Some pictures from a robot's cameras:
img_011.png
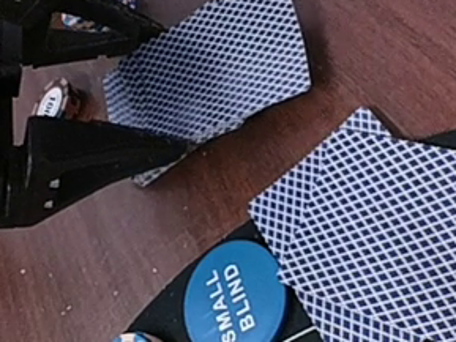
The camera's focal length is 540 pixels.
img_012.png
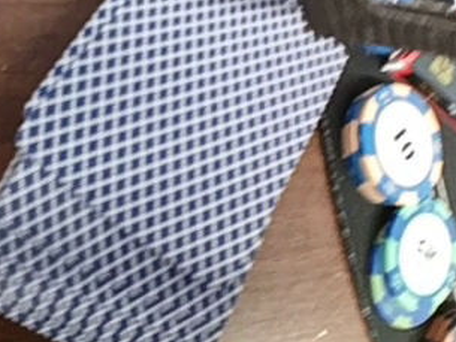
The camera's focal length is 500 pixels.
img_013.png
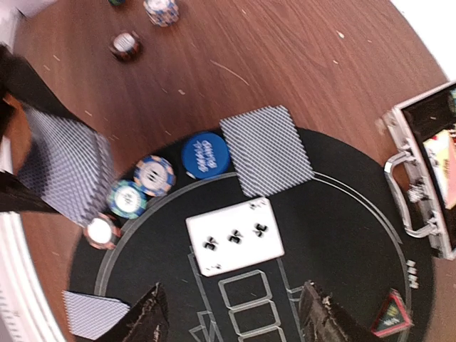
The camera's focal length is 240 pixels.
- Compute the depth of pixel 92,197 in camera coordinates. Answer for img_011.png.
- About 28.9 centimeters.
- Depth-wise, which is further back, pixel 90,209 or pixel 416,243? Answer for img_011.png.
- It's pixel 90,209.
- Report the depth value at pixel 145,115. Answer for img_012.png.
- The camera is 11.9 centimeters from pixel 145,115.
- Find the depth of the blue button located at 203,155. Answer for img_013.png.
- Depth: 25.0 centimeters.
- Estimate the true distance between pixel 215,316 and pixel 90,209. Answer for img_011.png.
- It's about 11.4 centimeters.
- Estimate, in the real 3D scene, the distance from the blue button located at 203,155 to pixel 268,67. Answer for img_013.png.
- Best guess: 13.3 centimeters.
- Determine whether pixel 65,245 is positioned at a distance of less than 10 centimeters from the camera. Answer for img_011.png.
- no
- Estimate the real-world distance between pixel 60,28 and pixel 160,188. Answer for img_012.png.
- Estimated: 5.2 centimeters.
